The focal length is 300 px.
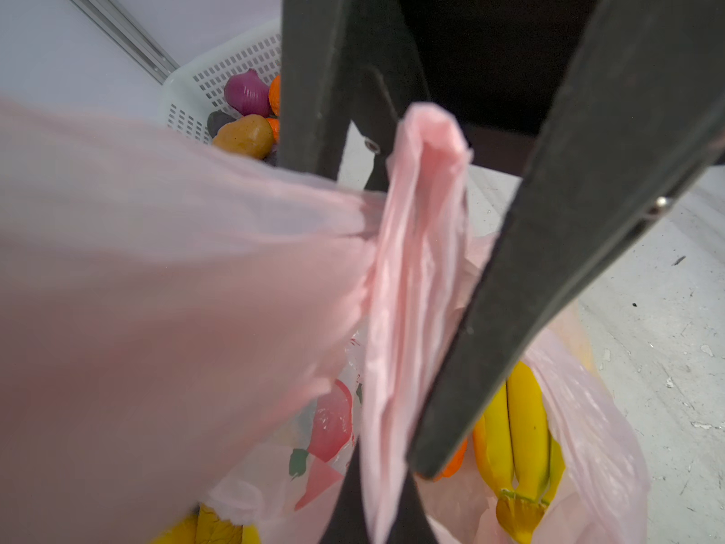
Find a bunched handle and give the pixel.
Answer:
(418, 264)

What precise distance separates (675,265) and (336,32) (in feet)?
1.214

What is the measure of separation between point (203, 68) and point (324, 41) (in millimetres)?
574

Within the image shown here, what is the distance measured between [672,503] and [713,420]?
71 millimetres

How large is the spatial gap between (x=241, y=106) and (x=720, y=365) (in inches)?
24.58

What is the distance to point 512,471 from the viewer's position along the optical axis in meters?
0.236

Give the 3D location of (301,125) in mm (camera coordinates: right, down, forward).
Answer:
(-12, -27, 61)

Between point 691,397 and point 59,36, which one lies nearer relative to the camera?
point 691,397

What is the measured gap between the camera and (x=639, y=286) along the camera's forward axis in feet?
0.904

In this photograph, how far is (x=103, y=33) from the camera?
45.7cm

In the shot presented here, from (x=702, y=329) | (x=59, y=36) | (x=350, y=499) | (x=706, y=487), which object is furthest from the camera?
(x=59, y=36)

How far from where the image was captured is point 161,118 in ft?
1.605

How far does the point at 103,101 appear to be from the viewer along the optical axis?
0.443 m

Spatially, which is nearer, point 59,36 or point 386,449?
point 386,449

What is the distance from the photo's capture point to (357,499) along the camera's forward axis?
6.6cm

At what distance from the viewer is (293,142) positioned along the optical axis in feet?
0.206

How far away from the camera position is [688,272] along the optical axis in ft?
0.865

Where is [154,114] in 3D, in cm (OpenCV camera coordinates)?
(-33.2, -23.7, 51.2)
